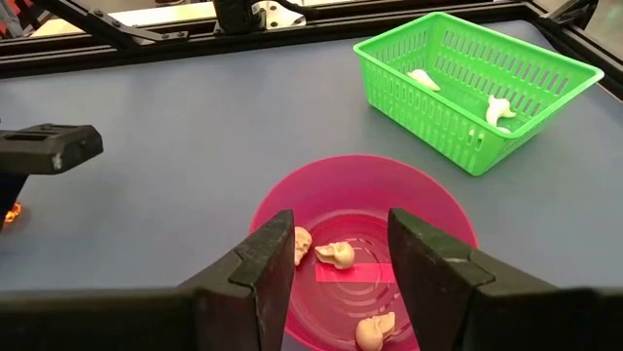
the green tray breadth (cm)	14.5
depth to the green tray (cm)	29.5
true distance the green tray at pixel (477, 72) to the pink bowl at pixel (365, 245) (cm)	20.6
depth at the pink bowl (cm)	20.8
